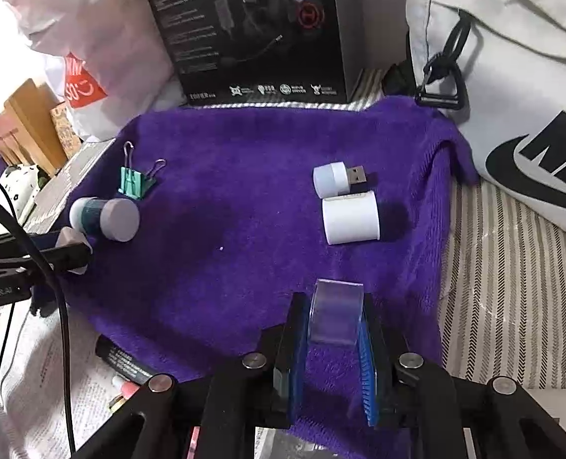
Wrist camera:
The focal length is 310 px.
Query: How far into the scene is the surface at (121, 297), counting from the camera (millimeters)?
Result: around 212 mm
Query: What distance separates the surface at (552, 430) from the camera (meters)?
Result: around 0.036 m
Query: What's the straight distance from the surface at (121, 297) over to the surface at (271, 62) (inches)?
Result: around 10.0 in
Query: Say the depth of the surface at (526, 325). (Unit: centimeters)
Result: around 12.9 cm
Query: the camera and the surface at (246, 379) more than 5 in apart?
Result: no
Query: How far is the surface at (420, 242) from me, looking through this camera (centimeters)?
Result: around 15.2 cm
